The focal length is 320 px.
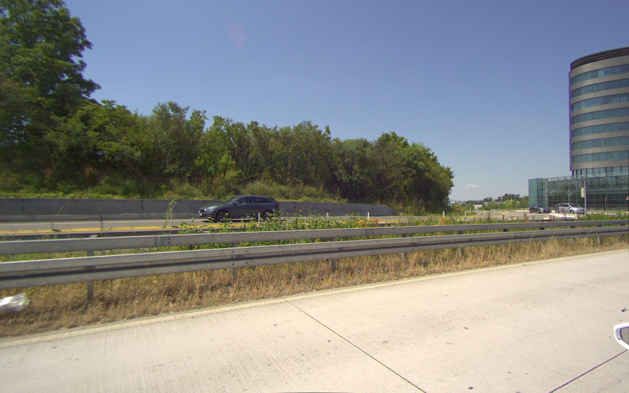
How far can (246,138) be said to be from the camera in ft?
82.7

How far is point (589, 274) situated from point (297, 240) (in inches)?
241

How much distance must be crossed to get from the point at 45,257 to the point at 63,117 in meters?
19.6

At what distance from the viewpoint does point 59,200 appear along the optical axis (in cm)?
1606

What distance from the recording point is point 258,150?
26.7 metres

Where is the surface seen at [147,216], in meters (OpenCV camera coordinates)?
(-9.47, 0.94, 18.08)

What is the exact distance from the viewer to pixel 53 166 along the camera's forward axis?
17.1m

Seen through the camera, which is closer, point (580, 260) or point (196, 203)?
point (580, 260)

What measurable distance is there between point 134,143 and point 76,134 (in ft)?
9.55

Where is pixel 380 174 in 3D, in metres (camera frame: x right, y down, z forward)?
(6.91, -2.59, 34.90)

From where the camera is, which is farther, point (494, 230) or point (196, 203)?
point (196, 203)

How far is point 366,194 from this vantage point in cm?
3215

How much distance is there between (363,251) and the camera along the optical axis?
254 inches

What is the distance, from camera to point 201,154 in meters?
22.8

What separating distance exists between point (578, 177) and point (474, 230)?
43699 millimetres

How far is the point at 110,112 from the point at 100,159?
2.84 m

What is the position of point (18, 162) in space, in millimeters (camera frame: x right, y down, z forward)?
(-15592, -1822, 16833)

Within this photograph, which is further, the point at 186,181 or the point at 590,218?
the point at 186,181

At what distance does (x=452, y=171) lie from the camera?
240 feet

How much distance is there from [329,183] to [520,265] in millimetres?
23067

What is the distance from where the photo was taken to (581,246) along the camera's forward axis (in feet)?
34.6

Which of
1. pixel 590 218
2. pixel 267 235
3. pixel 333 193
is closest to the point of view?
pixel 267 235

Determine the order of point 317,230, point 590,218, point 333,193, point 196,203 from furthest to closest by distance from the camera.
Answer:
point 333,193
point 196,203
point 590,218
point 317,230
